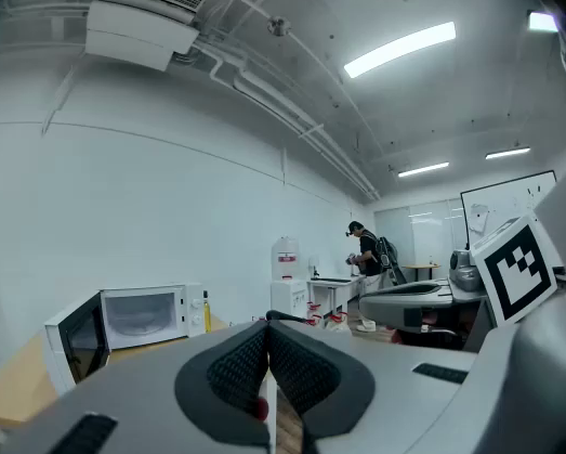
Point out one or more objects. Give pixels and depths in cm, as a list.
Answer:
- microwave [144,314]: 59.0 cm

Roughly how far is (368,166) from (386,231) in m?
1.991

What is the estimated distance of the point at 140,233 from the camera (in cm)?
90.8

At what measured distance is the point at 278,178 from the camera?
2.151 m

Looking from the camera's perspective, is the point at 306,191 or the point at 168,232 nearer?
the point at 168,232

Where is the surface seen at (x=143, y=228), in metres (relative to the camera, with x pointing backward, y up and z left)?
(-0.931, 0.010, 0.996)

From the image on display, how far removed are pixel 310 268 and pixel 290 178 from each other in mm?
1327

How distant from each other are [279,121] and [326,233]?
2.015m

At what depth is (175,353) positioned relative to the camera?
51mm

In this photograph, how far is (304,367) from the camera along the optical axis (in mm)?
62

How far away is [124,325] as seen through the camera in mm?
448

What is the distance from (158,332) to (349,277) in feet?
7.398

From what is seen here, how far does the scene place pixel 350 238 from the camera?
12.047 feet

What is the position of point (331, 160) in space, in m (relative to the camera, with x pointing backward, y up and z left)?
(-2.760, 1.155, -0.859)

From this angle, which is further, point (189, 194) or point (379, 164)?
point (379, 164)

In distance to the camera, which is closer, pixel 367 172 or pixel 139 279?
pixel 139 279

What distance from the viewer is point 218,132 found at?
5.112 feet

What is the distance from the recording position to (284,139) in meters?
2.422
